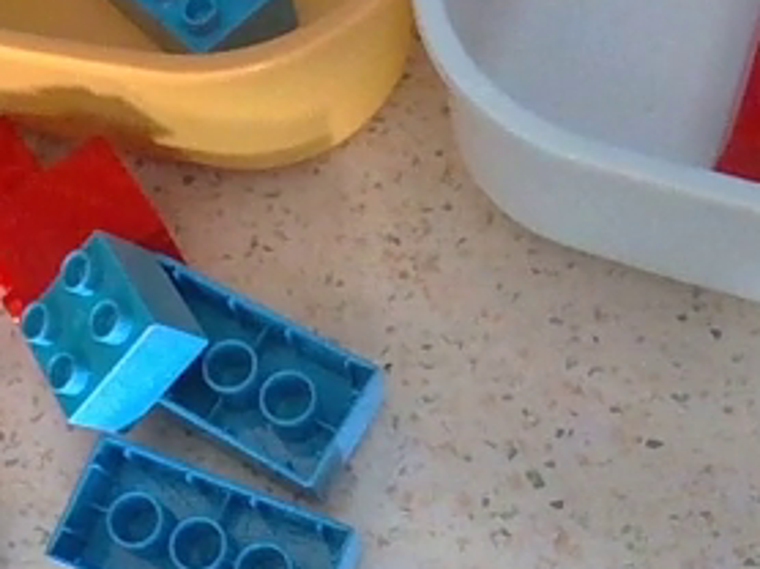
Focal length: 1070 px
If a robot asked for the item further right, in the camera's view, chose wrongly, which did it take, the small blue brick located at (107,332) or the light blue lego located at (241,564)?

the small blue brick

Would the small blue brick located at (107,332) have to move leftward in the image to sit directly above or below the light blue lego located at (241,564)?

no

